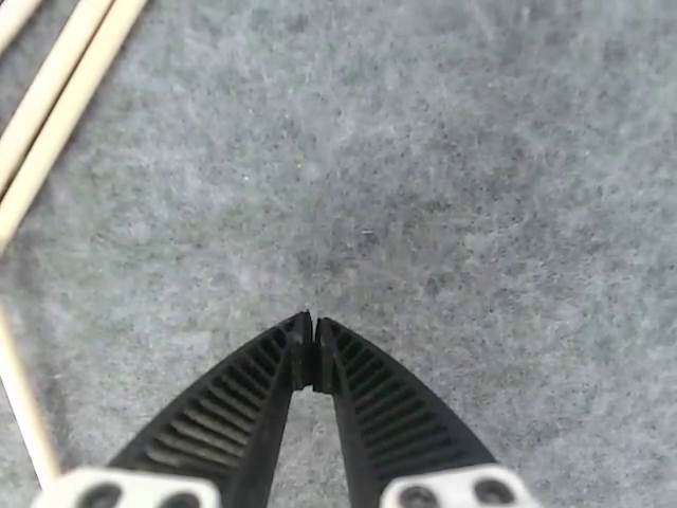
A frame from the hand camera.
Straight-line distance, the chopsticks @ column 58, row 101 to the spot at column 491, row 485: 132 millimeters.
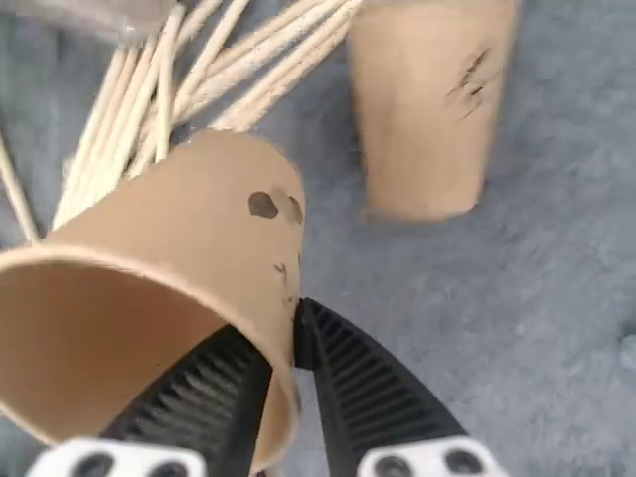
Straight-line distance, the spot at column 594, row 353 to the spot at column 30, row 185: 353 millimeters.
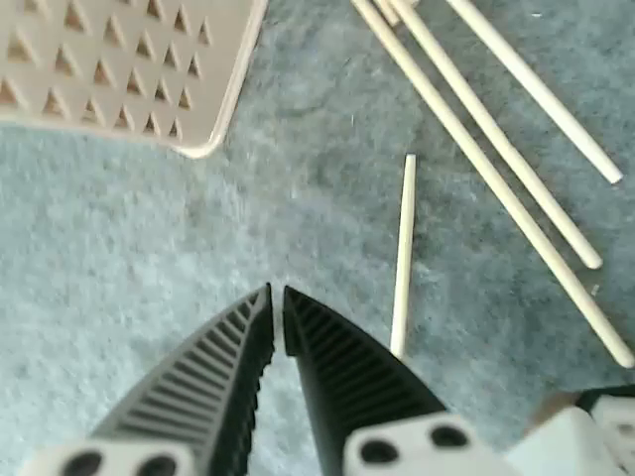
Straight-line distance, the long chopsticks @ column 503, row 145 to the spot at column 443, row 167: 26 millimeters.
